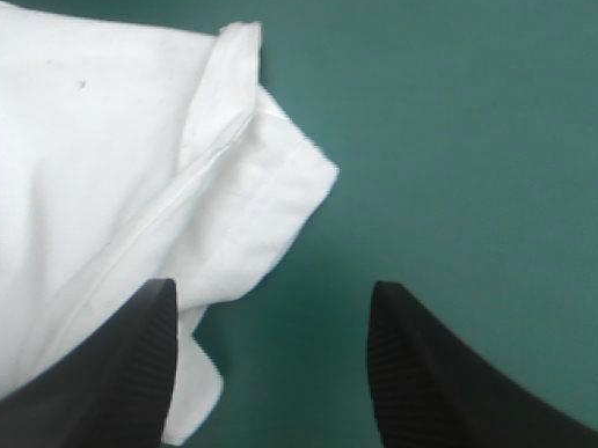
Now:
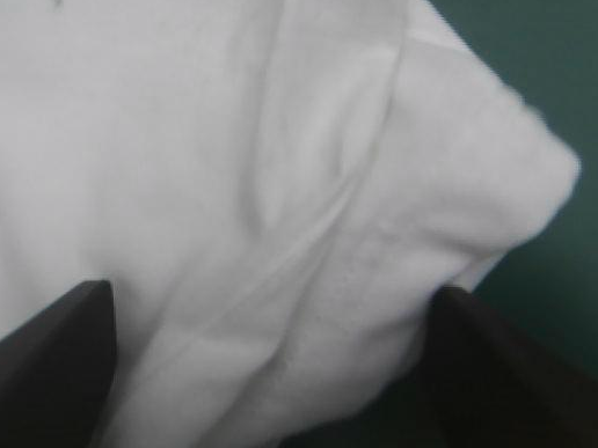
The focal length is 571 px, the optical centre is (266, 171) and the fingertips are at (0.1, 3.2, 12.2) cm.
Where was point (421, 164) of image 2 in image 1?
[273, 167]
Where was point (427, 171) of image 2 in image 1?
[276, 170]
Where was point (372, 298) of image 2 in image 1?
[254, 231]
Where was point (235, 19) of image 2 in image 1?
[174, 94]
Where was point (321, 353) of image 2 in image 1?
[225, 255]
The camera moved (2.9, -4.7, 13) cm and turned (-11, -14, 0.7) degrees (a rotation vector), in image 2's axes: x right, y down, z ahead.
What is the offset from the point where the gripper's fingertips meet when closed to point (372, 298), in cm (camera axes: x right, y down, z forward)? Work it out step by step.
Same point in image 1: (254, 231)
Lens distortion: small
Without the rotation = (254, 231) rotated by (11, 14, -0.7) degrees = (396, 120)
Shift in y = 120 - 298 = -178 px
Pixels from centre = 120 - 171 = -51 px
Depth = (focal length × move down - pixels from centre × move ahead) / shift = (571 × (-4.7) - (-51) × 13) / (-178) = (-2683.7 - (-663)) / (-178) = -2020.7 / (-178) = 11.4 cm
Right of the camera = (x - centre x) × depth / focal length = (372 - 266) × 11.4 / 571 = 2.1 cm
Down from the camera = (y - centre y) × depth / focal length = (298 - 171) × 11.4 / 571 = 2.5 cm
From the fingertips = (right, down, depth) - fingertips = (2.1, 2.5, 11.4) - (0.1, 3.2, 12.2) = (2.0, -0.7, -0.8) cm
Would closing now pinch that exact spot? maybe
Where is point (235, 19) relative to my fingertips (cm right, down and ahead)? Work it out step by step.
Same point in image 1: (174, 94)
Lens distortion: small
Without the rotation = (174, 94) rotated by (11, 14, -0.7) degrees = (312, -21)
Shift in x = 312 - 235 = 77 px
Pixels from centre = 312 - 266 = 46 px
Depth = (focal length × move right - pixels from centre × move ahead) / shift = (571 × 2.9 - 46 × 13) / 77 = (1655.9 - 598) / 77 = 1057.9 / 77 = 13.7 cm
Right of the camera = (x - centre x) × depth / focal length = (235 - 266) × 13.7 / 571 = -0.7 cm
Down from the camera = (y - centre y) × depth / focal length = (19 - 171) × 13.7 / 571 = -3.6 cm
From the fingertips = (right, down, depth) - fingertips = (-0.7, -3.6, 13.7) - (0.1, 3.2, 12.2) = (-0.8, -6.8, 1.5) cm
Would closing now pinch that exact spot? no
